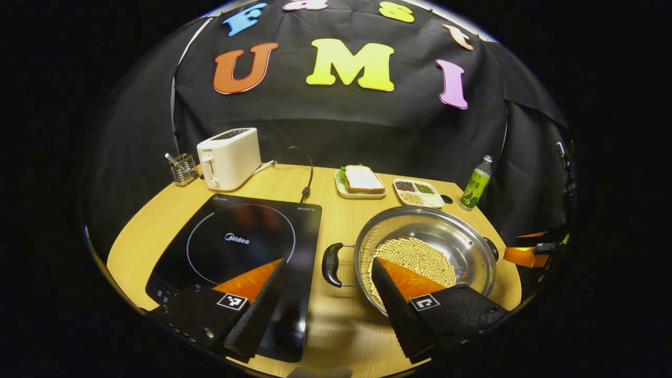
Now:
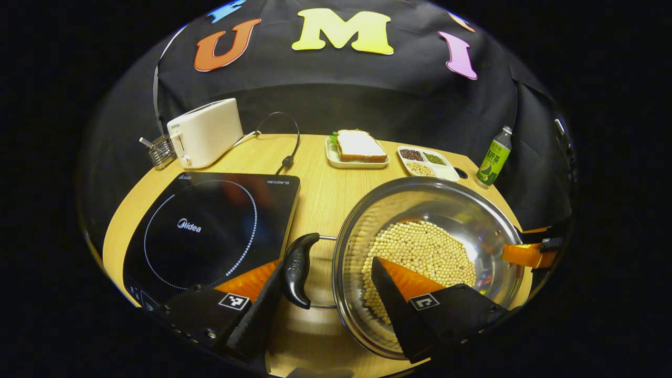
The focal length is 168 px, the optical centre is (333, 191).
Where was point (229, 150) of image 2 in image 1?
[250, 177]
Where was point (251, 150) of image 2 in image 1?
[271, 178]
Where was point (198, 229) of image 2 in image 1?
[247, 241]
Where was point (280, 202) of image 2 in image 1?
[308, 224]
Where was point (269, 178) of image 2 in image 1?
[297, 205]
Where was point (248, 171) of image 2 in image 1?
[273, 197]
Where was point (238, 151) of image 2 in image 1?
[259, 179]
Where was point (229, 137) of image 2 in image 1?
[251, 165]
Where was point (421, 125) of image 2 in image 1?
[415, 157]
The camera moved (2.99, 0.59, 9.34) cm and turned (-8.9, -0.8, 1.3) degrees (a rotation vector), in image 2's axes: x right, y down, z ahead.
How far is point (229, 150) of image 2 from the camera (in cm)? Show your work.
Match in image 1: (250, 177)
Lens distortion: too large to triangulate
Estimated depth ~ 40.5 cm
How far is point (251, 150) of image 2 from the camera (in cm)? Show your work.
Match in image 1: (271, 178)
Lens distortion: too large to triangulate
Estimated depth ~ 40.6 cm
